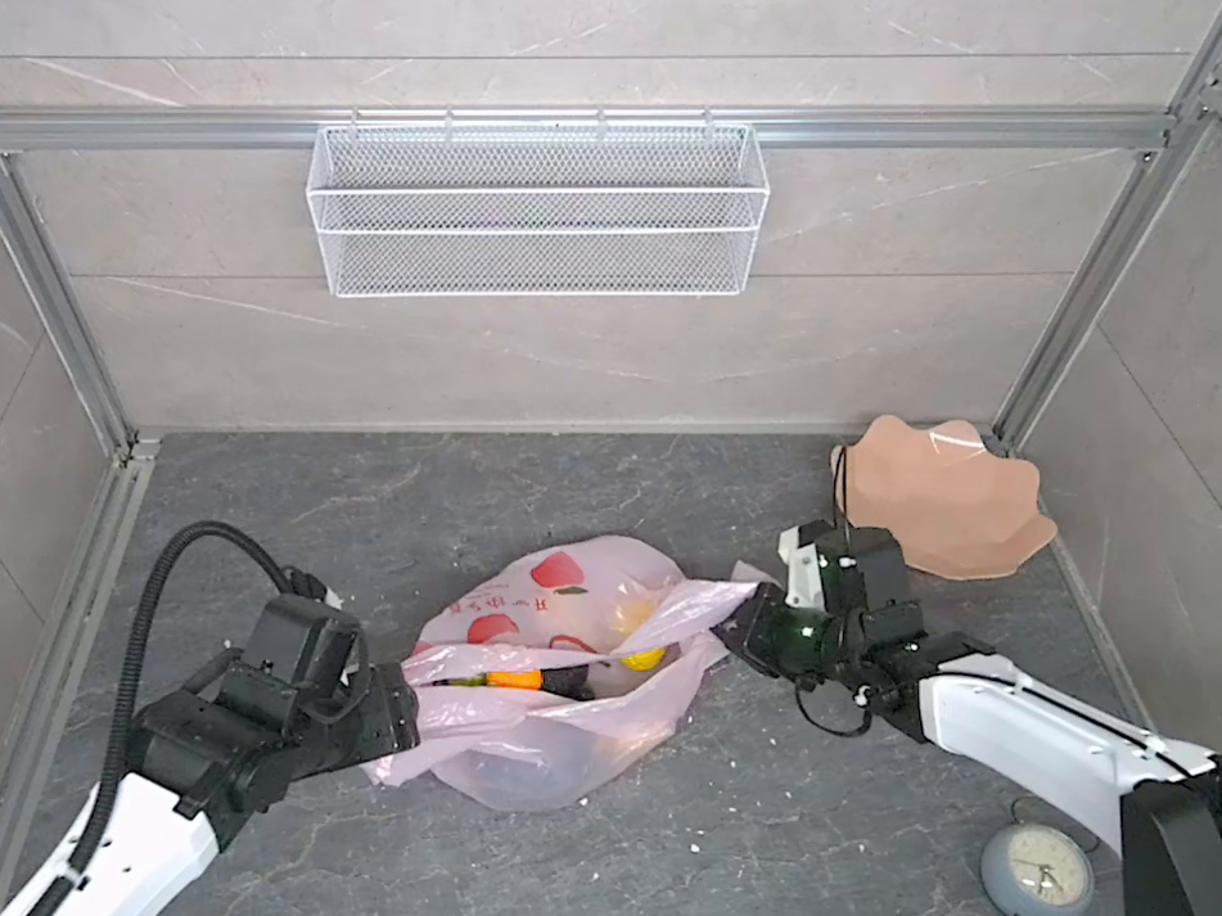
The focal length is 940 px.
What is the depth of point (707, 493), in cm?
117.2
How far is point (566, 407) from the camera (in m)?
1.23
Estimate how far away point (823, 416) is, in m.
1.25
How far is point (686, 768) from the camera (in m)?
0.94
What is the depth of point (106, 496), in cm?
123.2
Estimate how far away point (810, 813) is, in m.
0.91
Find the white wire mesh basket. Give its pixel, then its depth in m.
(659, 225), 0.951 m
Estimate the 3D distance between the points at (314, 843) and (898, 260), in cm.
89.1
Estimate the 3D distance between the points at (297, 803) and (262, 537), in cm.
34.2
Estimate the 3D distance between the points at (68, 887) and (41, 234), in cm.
80.4
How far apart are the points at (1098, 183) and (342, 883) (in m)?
1.05
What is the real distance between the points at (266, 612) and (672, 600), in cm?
39.6
